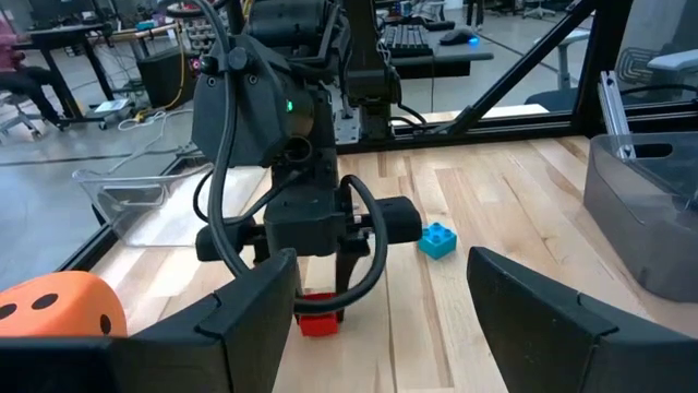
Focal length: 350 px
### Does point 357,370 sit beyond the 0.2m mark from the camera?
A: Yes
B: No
A: Yes

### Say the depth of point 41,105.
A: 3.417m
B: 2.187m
A: 3.417m

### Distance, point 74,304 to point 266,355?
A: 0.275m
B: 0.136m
A: 0.275m

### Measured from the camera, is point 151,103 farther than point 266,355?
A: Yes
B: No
A: Yes

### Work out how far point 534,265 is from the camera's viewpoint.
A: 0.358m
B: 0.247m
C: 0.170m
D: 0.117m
A: 0.358m

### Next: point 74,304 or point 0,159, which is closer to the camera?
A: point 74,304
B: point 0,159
A: point 74,304

